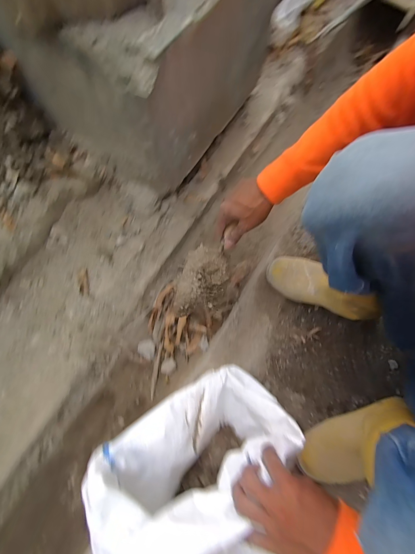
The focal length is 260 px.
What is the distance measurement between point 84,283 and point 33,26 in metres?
0.439

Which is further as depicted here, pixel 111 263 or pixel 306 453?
pixel 111 263

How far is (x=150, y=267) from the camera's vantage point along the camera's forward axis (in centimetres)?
66.4

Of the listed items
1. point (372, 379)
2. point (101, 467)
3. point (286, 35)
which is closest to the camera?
point (101, 467)

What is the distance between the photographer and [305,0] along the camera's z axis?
93.6 cm

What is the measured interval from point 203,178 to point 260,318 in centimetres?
42.3

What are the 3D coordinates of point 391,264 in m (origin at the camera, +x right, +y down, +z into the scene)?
(0.163, -0.009, 0.242)

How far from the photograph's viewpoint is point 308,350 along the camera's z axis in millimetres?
576

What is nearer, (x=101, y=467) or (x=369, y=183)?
(x=369, y=183)

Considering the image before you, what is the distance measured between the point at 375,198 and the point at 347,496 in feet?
1.743

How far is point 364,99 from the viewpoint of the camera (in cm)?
36.2

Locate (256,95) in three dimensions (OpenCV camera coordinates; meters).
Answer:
(0.154, -0.571, 0.887)

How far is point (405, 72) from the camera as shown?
339 mm

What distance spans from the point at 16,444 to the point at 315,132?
78.5 centimetres

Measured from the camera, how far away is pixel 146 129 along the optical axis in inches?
18.84

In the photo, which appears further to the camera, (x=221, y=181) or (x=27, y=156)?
(x=221, y=181)

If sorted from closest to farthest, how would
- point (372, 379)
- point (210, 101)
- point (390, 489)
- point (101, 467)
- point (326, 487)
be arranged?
point (390, 489), point (101, 467), point (326, 487), point (372, 379), point (210, 101)

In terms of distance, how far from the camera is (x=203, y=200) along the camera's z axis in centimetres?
75.0

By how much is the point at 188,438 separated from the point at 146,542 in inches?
6.53

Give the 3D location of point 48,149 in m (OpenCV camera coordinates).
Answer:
(-0.362, -0.284, 0.598)

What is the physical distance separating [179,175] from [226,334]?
1.361 ft

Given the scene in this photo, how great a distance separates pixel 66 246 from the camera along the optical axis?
2.068 ft

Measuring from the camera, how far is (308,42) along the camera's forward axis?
0.969m
